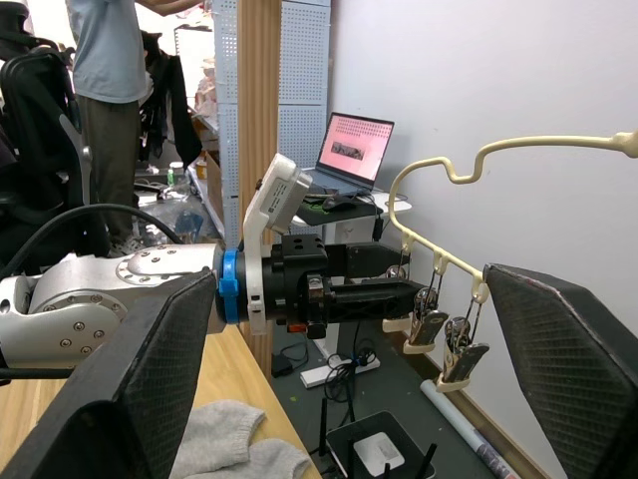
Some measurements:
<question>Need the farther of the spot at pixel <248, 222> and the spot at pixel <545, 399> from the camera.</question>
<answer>spot at pixel <248, 222></answer>
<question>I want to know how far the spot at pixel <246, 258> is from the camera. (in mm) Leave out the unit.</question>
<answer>233</answer>
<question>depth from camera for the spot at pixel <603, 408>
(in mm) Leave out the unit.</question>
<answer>63</answer>
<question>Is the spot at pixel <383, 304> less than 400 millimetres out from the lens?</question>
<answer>Yes.</answer>
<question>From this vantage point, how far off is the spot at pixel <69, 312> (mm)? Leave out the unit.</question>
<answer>201</answer>
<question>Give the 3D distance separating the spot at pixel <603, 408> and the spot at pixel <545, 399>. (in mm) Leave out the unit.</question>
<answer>15</answer>
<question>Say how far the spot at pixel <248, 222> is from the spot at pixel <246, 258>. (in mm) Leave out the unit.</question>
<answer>23</answer>
